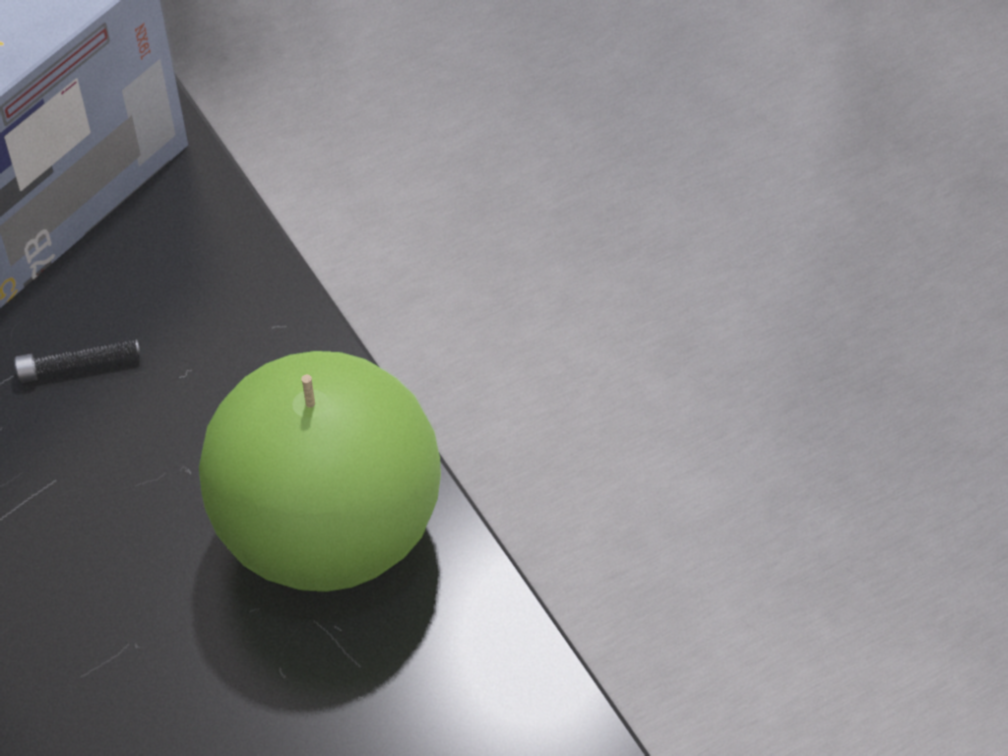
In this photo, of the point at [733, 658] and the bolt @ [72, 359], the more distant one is the point at [733, 658].
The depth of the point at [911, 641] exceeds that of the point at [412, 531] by 98 centimeters.
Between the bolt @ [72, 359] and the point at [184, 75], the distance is 133 centimeters.
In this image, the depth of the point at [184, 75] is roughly 190 centimeters.
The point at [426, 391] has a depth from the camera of 167 centimeters.
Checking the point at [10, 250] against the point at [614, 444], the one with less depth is the point at [10, 250].
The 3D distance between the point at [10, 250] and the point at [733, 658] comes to 98 centimeters.
